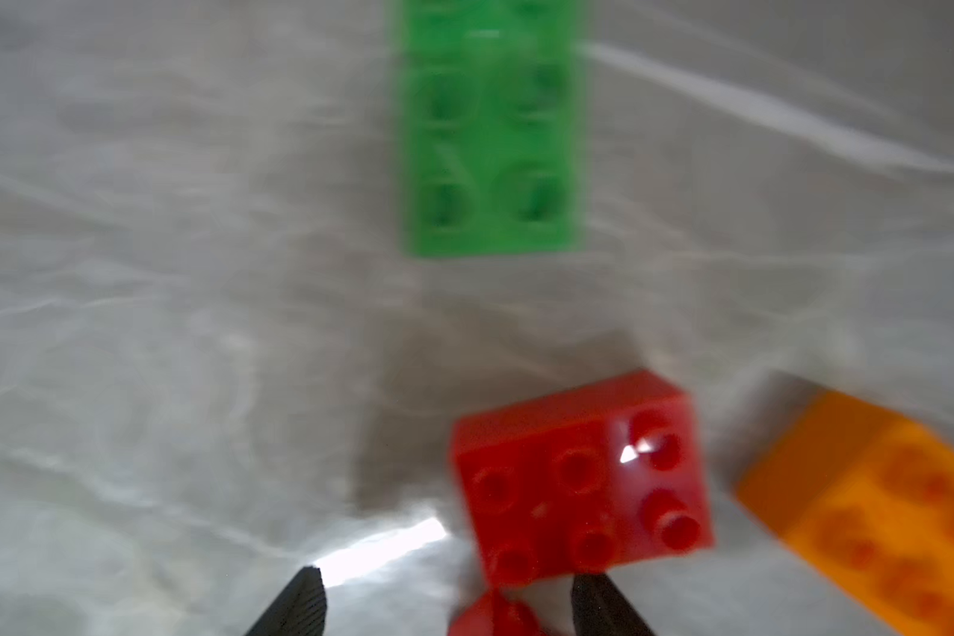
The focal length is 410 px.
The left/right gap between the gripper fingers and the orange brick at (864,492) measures 0.080 m to the right.
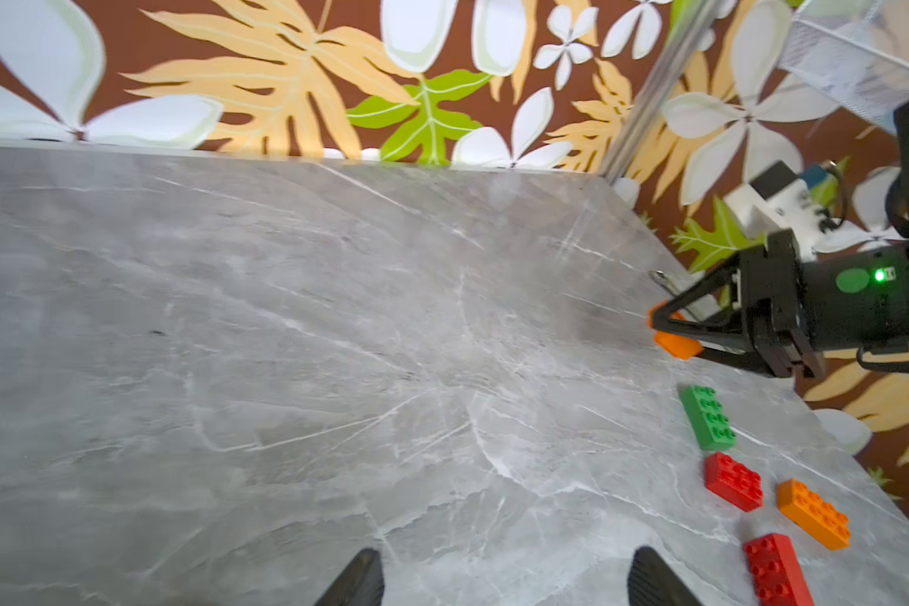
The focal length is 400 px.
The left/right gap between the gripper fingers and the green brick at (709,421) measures 0.211 m to the right.
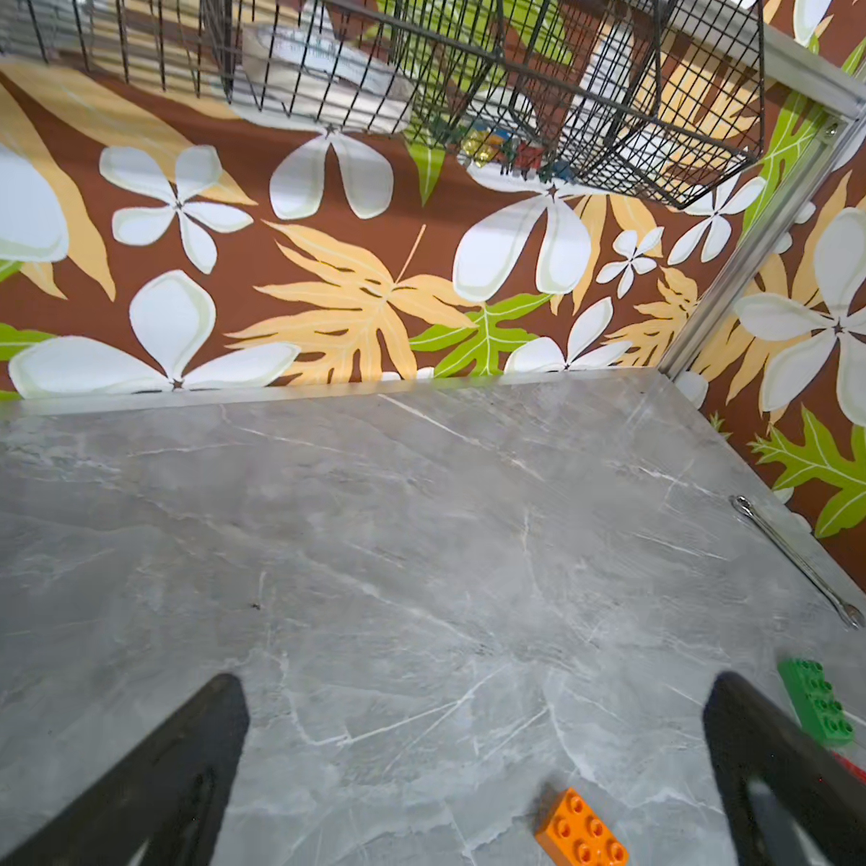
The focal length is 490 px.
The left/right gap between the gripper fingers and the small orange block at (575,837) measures 0.063 m to the right.
